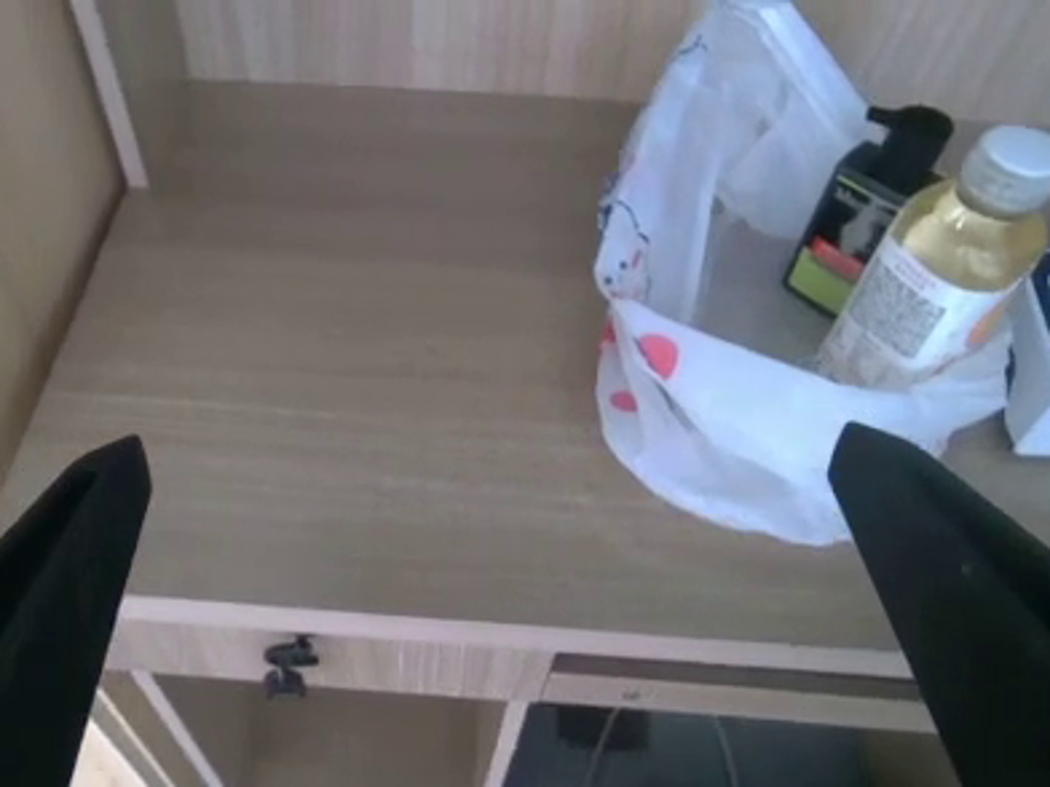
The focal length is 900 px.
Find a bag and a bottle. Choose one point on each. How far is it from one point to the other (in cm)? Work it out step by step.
Bag: at (721, 416), depth ≈ 44.6 cm
Bottle: at (960, 250), depth ≈ 40.8 cm
Offset in the image plane ≈ 12.2 cm
Depth offset = 44.6 − 40.8 = 3.8 cm
Total distance = √(offset in the image plane² + depth offset²) = √(12.2² + 3.8²) = 12.8 cm
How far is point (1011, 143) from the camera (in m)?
0.388
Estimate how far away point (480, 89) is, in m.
0.699
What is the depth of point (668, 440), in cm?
46.0
